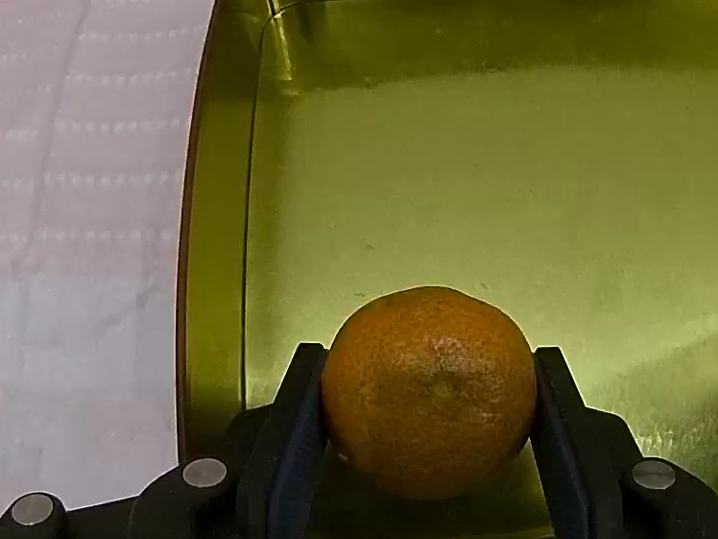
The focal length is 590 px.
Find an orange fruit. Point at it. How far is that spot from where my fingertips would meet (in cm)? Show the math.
Where the fingertips would meet: pixel (421, 360), depth ≈ 13.1 cm
Orange fruit: pixel (431, 373), depth ≈ 9.8 cm
Ahead = object depth - fingertip depth = 9.8 - 13.1 = -3.3 cm
Right of the fingertips ≈ 0.2 cm
Down from the fingertips ≈ -0.7 cm
Total distance = √(ahead² + right² + down²) = √((-3.3)² + 0.2² + (-0.7)²) = 3.4 cm
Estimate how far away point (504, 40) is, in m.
0.19
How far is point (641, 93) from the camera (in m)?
0.18
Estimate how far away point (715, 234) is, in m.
0.16
